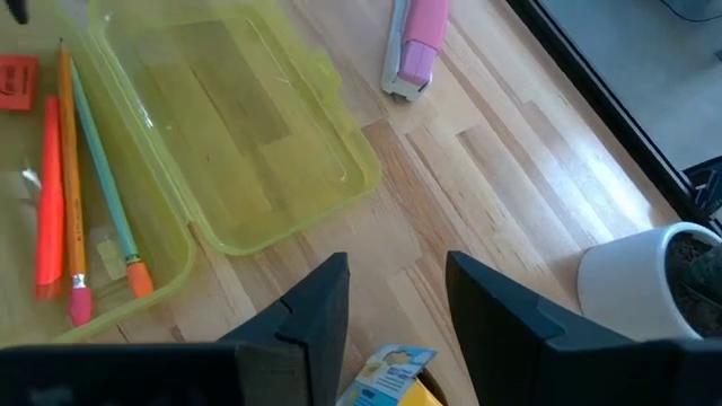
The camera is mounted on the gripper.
Is it the teal pencil at (x=139, y=277) or the small crayon box at (x=18, y=65) that's closer to the gripper fingers?
teal pencil
